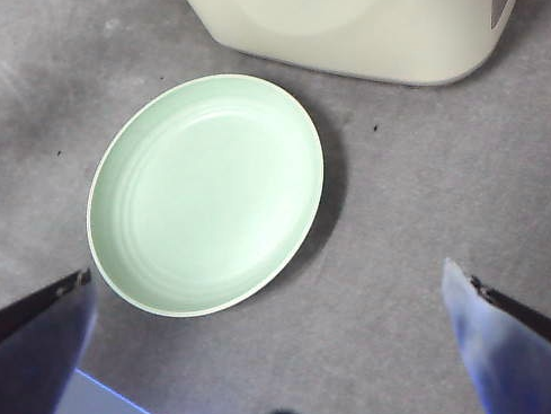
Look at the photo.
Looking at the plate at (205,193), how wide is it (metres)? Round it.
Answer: Probably around 0.20 m.
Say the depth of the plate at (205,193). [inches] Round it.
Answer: Roughly 16 in from the viewpoint.
